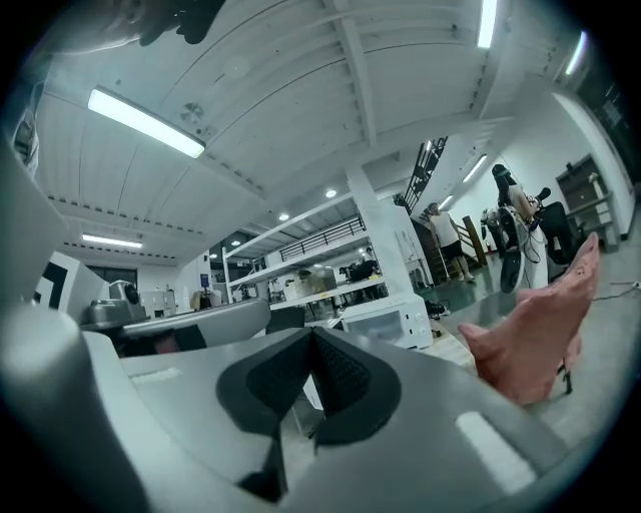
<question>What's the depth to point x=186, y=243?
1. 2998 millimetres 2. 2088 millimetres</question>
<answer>1</answer>
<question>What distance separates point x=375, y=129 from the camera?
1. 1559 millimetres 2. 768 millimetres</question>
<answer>1</answer>
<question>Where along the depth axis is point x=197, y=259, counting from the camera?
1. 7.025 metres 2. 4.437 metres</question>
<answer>2</answer>
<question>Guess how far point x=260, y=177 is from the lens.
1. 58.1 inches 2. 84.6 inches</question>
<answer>2</answer>
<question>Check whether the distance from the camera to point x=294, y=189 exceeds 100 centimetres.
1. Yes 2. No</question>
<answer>1</answer>
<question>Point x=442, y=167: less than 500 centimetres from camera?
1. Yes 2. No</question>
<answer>1</answer>
